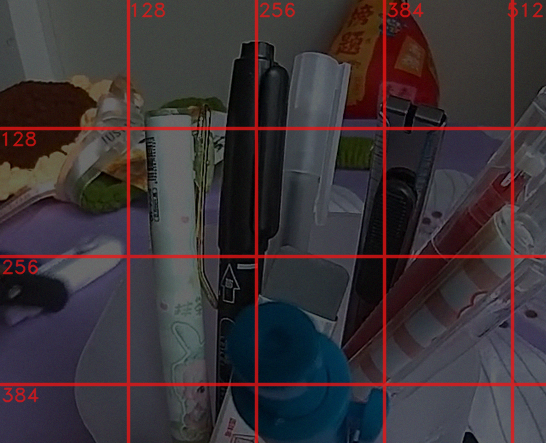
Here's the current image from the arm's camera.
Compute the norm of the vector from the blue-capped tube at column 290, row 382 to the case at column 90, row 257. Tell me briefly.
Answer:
roughly 24.1 centimetres
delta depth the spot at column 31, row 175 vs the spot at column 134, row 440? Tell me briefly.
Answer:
The spot at column 31, row 175 is farther by 26.8 centimetres.
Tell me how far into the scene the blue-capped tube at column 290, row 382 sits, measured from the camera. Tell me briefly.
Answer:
Maybe 6.7 centimetres.
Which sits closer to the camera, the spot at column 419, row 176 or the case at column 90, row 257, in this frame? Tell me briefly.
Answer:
It's the spot at column 419, row 176.
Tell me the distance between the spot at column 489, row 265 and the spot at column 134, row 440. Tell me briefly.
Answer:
My estimate is 7.8 centimetres.
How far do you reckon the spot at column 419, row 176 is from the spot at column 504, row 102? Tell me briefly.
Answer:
About 58.0 centimetres, straight-line.
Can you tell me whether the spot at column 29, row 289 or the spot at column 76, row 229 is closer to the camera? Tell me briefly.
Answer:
It looks like the spot at column 29, row 289 is nearer.
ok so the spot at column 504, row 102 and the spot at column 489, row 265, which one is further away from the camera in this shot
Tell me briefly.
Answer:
Looks like the spot at column 504, row 102.
